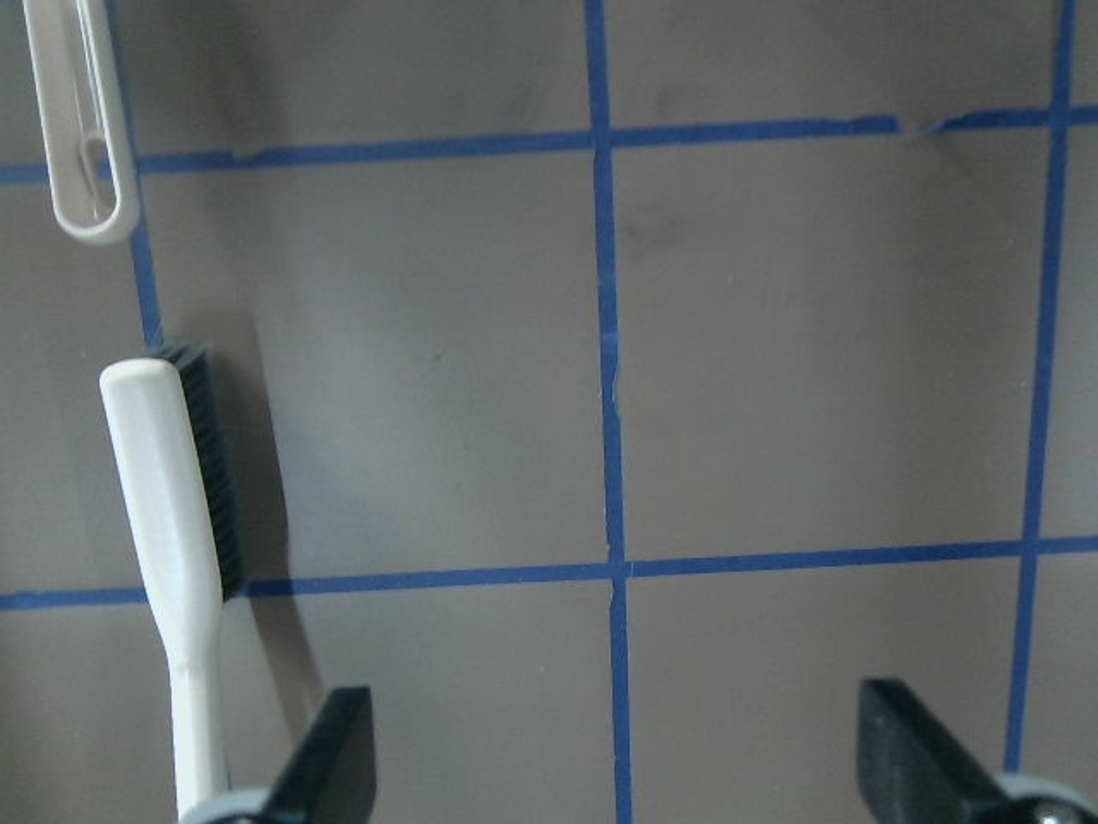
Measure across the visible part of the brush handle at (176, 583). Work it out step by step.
True size ≈ 3.6 cm
Opposite edges: (146, 589), (219, 576)
Size in pixels = √((219 − 146)² + (589 − 576)²) = 74 px
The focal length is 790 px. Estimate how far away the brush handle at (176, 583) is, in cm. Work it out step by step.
Distance from the camera = focal length × true size ÷ size in pixels = 790 × 3.6 ÷ 74 = 38.4 cm
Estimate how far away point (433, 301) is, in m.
0.422
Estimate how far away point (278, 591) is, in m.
0.457
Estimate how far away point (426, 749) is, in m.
0.477
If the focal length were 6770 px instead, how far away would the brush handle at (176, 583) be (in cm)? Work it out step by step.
Distance from the camera = focal length × true size ÷ size in pixels = 6770 × 3.6 ÷ 74 = 329.4 cm
